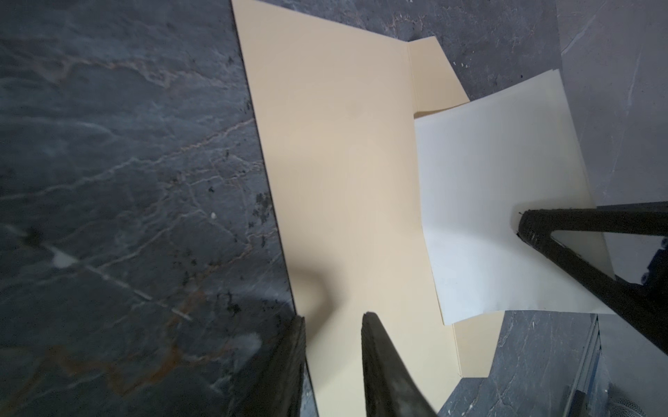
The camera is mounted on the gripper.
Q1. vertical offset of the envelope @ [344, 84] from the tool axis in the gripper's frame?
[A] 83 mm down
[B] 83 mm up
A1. [B] 83 mm up

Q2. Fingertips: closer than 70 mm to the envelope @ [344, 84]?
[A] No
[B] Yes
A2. [A] No

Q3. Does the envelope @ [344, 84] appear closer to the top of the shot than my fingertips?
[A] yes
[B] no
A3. [A] yes

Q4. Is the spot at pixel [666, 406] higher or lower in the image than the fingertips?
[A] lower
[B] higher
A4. [A] lower

